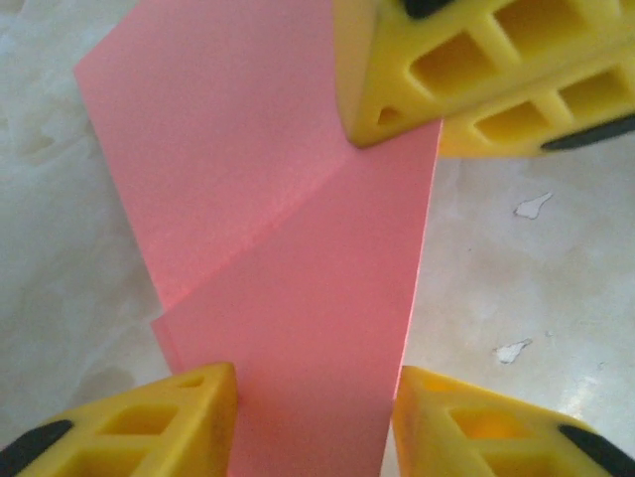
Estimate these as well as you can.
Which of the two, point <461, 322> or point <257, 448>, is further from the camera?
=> Point <461, 322>
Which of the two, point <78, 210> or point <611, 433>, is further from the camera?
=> Point <78, 210>
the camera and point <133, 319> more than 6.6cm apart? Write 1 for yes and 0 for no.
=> 1
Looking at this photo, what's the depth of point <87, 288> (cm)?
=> 13.0cm
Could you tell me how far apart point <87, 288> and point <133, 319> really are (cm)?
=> 2.0cm
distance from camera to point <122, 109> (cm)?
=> 14.2cm
